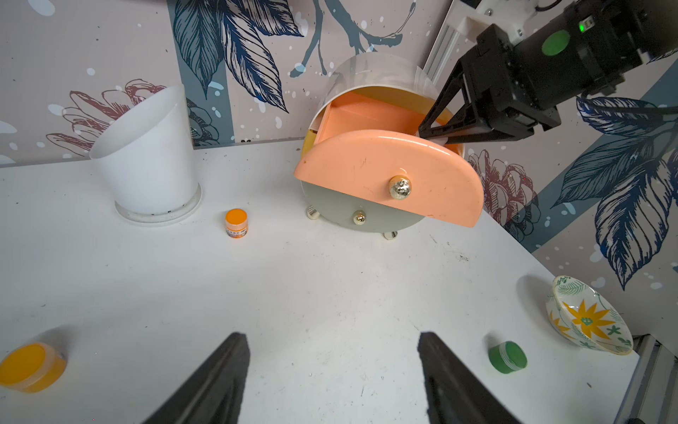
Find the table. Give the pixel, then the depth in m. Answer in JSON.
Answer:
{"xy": [329, 279], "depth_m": 0.384}

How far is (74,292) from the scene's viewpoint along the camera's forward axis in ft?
0.949

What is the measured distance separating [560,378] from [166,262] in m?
0.614

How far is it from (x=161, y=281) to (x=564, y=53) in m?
0.463

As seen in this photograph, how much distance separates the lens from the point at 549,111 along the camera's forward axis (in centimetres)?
20.2

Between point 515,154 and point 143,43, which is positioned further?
point 515,154

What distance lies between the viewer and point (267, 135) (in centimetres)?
62.6

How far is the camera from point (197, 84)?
483 millimetres

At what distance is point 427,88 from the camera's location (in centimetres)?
31.8

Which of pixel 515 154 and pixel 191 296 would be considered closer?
pixel 191 296

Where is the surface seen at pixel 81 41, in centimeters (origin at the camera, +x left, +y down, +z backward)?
(39.1, -23.9, -36.6)

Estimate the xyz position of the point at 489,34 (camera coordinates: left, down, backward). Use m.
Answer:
(-0.124, -0.128, -0.189)

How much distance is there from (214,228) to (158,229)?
78 mm

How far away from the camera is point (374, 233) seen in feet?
1.548

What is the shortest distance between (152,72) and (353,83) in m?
0.389

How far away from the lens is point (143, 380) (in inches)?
9.96

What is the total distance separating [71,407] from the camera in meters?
0.229

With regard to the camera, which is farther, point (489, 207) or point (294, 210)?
point (489, 207)
